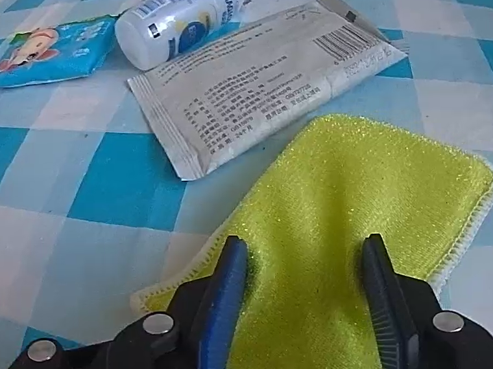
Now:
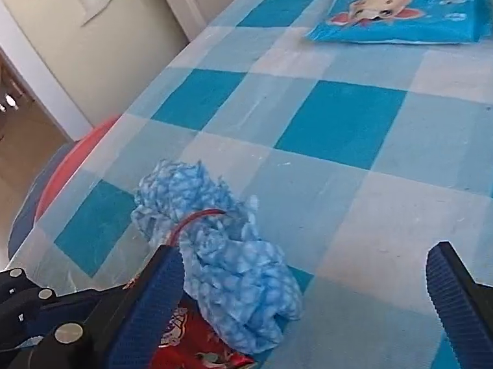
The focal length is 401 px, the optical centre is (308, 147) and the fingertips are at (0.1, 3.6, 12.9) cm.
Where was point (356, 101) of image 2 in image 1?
out of view
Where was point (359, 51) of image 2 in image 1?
[8, 95]
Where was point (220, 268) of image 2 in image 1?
out of view
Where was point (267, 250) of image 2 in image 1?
out of view
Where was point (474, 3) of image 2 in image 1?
[104, 36]
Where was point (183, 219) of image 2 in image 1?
out of view
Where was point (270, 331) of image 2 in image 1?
out of view
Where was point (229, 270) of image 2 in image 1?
out of view
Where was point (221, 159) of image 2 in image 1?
out of view
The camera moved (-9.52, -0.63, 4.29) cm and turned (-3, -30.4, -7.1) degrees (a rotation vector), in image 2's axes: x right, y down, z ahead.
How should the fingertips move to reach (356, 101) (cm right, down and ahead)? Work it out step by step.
Match in image 1: out of view, so can't triangulate
Depth ≈ 21.8 cm
Right of the camera = (x − centre x) × depth ÷ focal length = (356 − 308) × 21.8 ÷ 401 = 2.6 cm
Down from the camera = (y − centre y) × depth ÷ focal length = (101 − 147) × 21.8 ÷ 401 = -2.5 cm
From the fingertips = (right, down, depth) − fingertips = (2.6, -2.5, 21.8) − (0.1, 3.6, 12.9) = (2.5, -6.1, 8.9) cm
Between the fingers? no
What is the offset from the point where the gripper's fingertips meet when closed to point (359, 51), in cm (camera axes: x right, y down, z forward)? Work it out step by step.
Match in image 1: (8, 95)
Lens distortion: too large to triangulate
Depth ≈ 24.7 cm
Right of the camera ≈ 3.2 cm
Down from the camera ≈ -6.1 cm
From the fingertips = (right, down, depth) − fingertips = (3.2, -6.1, 24.7) − (0.1, 3.6, 12.9) = (3.1, -9.7, 11.8) cm
Between the fingers? no
